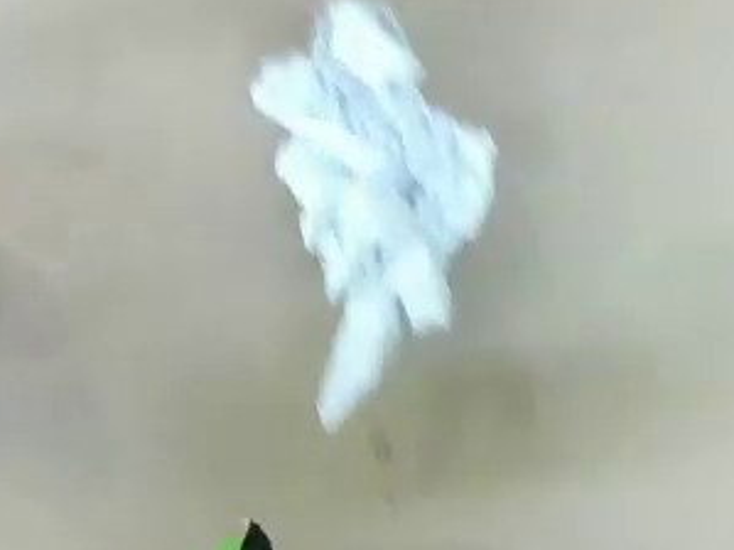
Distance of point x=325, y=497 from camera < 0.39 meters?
Yes.
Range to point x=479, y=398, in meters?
0.221 meters from the camera.
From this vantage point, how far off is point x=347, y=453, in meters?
Approximately 0.225 meters.
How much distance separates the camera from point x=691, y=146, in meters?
0.208 meters, roughly.
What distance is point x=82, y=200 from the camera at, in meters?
About 0.220 meters.
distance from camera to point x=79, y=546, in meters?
0.234 meters or so.
